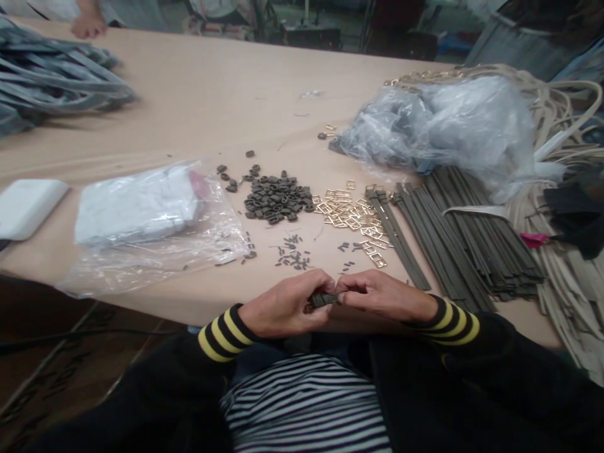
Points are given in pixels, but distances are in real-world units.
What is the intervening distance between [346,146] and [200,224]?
1.117 feet

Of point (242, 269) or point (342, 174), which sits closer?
point (242, 269)

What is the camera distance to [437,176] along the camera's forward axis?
39.8cm

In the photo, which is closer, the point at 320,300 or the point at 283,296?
the point at 283,296

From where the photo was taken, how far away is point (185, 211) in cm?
33.7

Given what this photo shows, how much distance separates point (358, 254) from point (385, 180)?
8.95 inches

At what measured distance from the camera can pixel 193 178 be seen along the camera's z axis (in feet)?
1.25

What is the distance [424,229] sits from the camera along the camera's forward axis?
0.34 meters

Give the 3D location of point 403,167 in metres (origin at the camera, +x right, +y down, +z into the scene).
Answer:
(0.229, -0.176, 0.432)

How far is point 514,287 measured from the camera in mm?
261

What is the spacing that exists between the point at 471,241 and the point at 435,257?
70 mm

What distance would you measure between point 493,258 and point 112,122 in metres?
0.91

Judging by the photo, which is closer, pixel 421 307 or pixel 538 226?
pixel 421 307

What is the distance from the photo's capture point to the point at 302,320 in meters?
0.20

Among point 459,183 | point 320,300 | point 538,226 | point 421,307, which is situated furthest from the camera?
point 459,183

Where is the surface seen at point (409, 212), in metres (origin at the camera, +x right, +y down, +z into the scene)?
(0.205, -0.035, 0.365)

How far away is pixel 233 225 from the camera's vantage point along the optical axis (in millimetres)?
359

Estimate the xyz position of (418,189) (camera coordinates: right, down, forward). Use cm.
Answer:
(23.4, -9.8, 38.2)

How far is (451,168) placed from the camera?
0.39 metres

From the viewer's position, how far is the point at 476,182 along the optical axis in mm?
357

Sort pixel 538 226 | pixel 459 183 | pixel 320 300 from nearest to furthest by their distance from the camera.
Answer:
pixel 320 300 → pixel 538 226 → pixel 459 183

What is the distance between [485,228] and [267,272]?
1.218 ft

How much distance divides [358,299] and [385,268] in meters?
0.13
